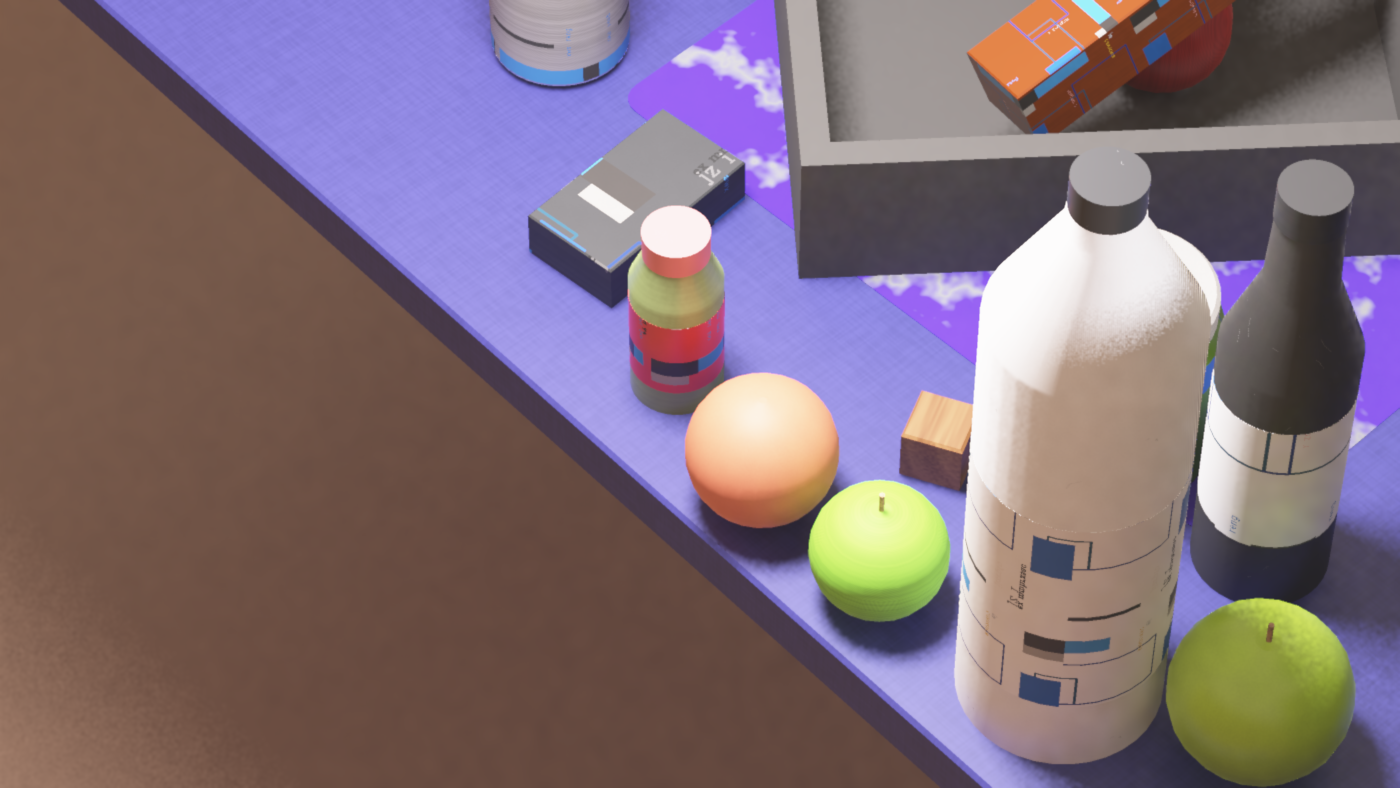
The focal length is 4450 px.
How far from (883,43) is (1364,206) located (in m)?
0.252

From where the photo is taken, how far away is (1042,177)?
1979mm

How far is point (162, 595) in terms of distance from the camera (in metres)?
2.928

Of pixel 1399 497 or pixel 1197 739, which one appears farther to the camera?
pixel 1399 497

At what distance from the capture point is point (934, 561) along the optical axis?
1.868 metres

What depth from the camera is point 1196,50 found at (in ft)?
6.723

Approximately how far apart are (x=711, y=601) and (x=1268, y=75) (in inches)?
35.82

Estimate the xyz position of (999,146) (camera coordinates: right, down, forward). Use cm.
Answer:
(13.3, -11.0, 197.3)

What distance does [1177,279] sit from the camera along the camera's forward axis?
1.675 meters

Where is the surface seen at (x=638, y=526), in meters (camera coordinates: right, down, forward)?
(-0.041, 0.088, 2.965)

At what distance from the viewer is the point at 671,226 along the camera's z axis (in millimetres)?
1912

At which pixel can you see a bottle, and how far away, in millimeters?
(1282,403), 1800 millimeters

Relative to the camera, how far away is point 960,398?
1978 mm

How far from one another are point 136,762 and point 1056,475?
4.114 ft

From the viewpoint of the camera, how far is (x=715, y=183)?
202.6 centimetres

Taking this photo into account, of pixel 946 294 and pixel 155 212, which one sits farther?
pixel 155 212

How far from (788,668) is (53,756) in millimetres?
475

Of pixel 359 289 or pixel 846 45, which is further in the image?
pixel 359 289
